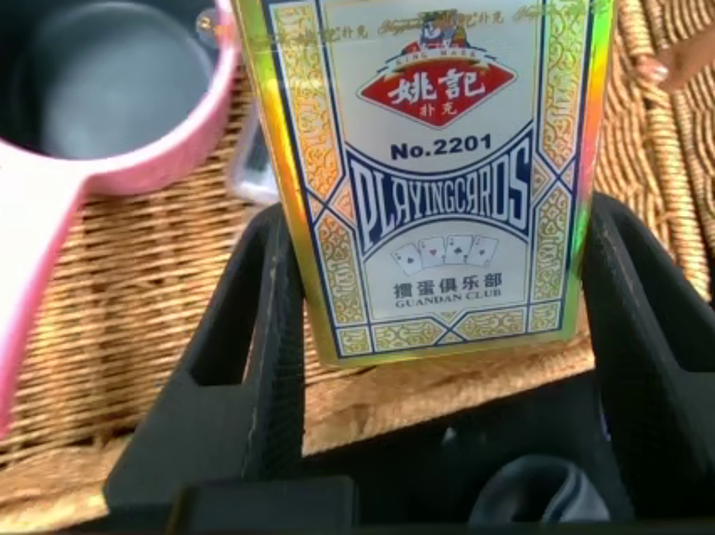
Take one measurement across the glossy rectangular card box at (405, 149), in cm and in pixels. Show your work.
Real size ≈ 5.6 cm
Opposite edges: (271, 149), (594, 149)
Size in pixels = 594 − 271 = 323 px
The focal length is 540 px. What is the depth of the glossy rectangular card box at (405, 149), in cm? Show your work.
Distance = focal length × real size ÷ size in pixels = 540 × 5.6 ÷ 323 = 9.4 cm
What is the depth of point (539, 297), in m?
0.111
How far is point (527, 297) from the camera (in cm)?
11.1
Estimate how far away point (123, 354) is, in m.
0.203
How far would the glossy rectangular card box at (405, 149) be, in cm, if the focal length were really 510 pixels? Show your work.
Distance = focal length × real size ÷ size in pixels = 510 × 5.6 ÷ 323 = 8.8 cm
